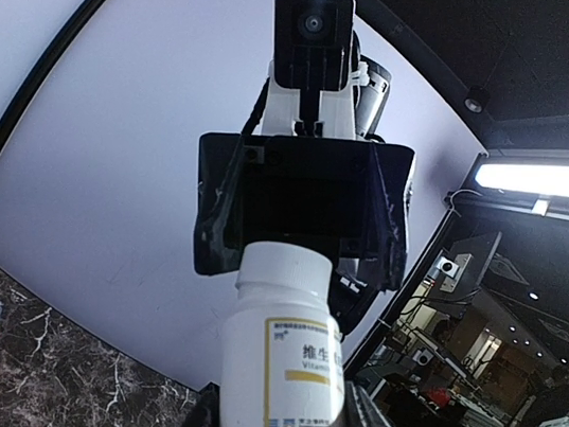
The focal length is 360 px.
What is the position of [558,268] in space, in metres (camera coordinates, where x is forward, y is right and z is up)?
(3.697, 3.507, -0.702)

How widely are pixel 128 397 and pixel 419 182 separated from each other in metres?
0.81

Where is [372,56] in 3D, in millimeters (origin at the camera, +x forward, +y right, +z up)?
(796, 211, 373)

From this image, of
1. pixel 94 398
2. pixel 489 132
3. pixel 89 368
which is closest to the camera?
pixel 94 398

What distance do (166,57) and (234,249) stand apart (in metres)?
0.68

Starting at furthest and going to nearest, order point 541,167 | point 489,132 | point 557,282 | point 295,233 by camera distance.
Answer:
point 557,282, point 489,132, point 541,167, point 295,233

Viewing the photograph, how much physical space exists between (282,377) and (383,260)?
5.8cm

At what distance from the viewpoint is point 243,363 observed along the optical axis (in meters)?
0.08

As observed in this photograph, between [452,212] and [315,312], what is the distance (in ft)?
3.04

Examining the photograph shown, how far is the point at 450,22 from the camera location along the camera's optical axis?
2.48 meters

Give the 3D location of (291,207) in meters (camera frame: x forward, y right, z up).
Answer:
(0.191, 0.004, 0.003)

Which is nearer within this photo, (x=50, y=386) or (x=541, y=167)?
(x=50, y=386)

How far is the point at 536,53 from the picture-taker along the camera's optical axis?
2.22 m

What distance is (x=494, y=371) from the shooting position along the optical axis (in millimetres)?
4319

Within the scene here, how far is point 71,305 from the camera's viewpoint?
2.338 ft

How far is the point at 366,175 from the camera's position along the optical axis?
0.17m

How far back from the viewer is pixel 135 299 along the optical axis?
2.456 ft

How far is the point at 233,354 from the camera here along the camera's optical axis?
0.279 ft

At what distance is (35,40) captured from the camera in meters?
0.56

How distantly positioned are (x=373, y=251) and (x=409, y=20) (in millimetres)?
2906

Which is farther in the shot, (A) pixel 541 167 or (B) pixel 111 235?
(B) pixel 111 235

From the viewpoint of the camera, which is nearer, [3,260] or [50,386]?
[50,386]

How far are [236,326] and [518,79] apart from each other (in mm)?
3439
